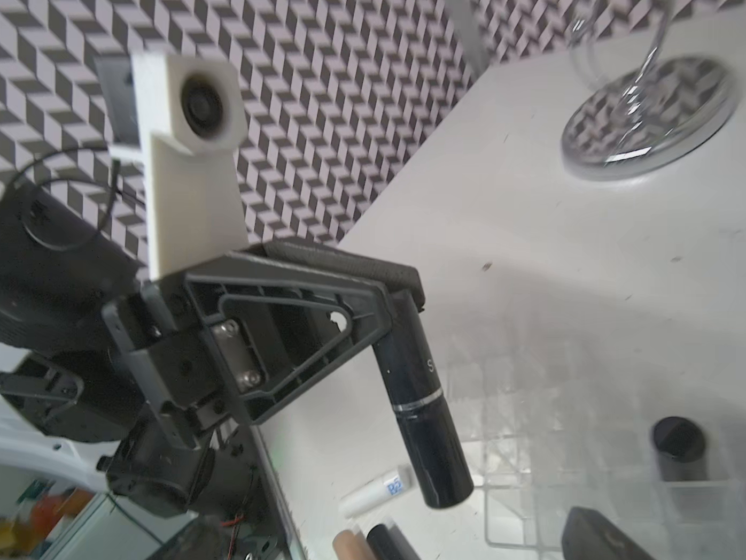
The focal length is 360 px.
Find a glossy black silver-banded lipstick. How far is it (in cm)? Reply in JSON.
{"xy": [423, 409], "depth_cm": 12.3}
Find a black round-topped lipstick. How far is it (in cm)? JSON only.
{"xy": [679, 446], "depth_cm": 16.1}
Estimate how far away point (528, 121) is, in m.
0.486
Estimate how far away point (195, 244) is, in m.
0.149
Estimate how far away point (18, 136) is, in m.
0.425
